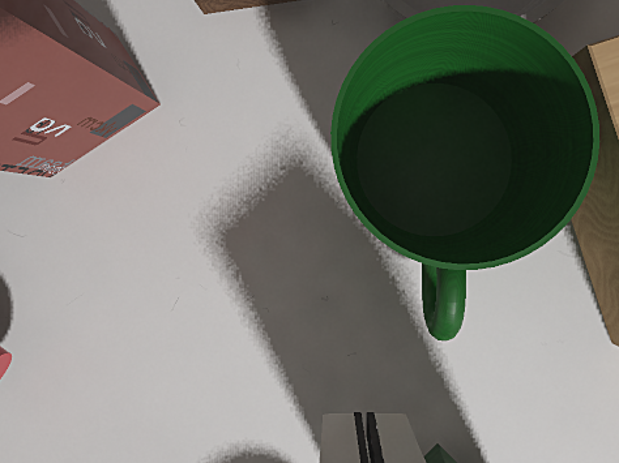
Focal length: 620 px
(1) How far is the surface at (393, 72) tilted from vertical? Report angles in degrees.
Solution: 8°
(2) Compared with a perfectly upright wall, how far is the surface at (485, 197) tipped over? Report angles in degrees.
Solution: 90°
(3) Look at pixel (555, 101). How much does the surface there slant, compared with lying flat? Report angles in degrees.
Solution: 88°
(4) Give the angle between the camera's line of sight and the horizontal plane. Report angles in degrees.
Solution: 86°
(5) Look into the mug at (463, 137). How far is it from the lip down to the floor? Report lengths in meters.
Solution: 0.073 m
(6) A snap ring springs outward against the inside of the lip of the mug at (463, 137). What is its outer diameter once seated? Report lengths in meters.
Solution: 0.081 m
